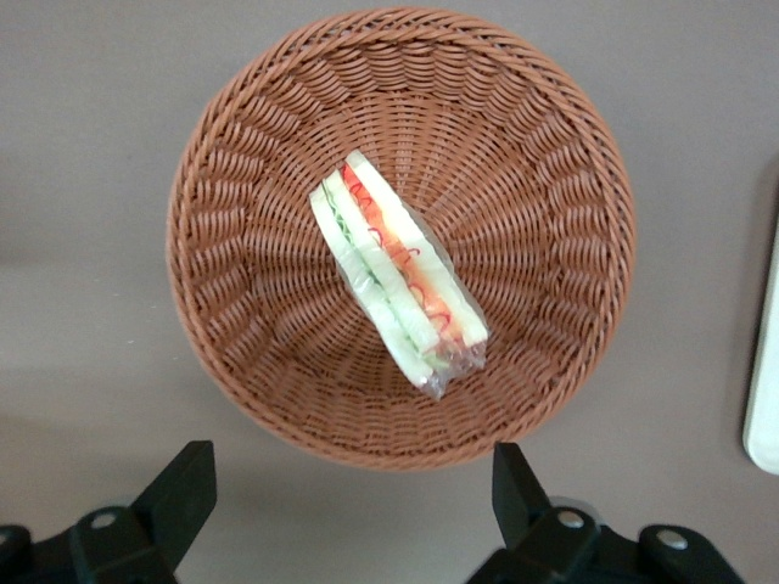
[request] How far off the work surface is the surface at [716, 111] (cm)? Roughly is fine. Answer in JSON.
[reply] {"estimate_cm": 0}
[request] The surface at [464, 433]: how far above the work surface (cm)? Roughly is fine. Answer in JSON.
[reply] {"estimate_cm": 4}
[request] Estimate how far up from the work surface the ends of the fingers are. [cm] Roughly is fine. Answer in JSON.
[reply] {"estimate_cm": 20}
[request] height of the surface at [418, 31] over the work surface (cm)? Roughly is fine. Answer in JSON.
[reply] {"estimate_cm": 6}
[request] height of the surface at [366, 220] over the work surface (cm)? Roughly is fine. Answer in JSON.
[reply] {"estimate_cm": 7}
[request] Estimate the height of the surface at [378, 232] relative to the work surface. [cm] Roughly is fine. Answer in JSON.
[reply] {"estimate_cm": 8}
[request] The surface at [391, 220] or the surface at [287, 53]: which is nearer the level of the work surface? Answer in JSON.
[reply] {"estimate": "surface at [287, 53]"}
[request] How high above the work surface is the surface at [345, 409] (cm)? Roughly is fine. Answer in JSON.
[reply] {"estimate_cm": 2}
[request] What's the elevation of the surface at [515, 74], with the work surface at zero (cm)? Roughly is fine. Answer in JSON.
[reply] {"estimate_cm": 5}
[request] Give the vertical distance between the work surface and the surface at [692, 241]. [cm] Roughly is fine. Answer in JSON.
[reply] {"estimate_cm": 0}
